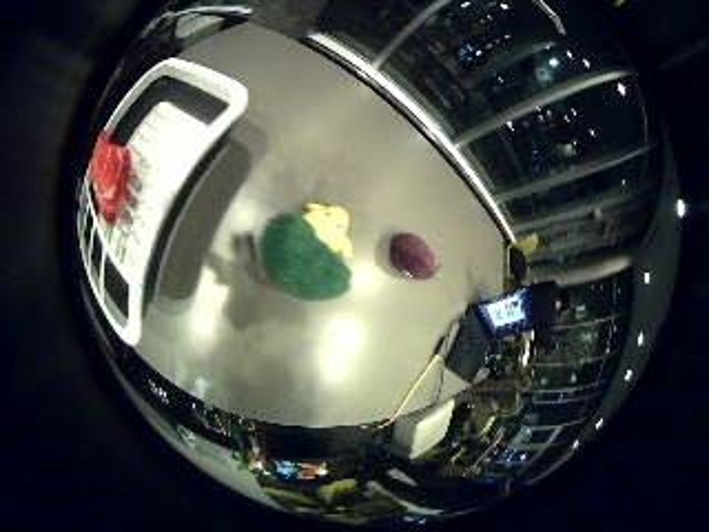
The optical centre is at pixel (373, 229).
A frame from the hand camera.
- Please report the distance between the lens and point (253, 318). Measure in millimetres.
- 203 millimeters
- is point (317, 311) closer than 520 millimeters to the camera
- yep
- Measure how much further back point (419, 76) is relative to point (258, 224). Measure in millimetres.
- 1680 millimeters
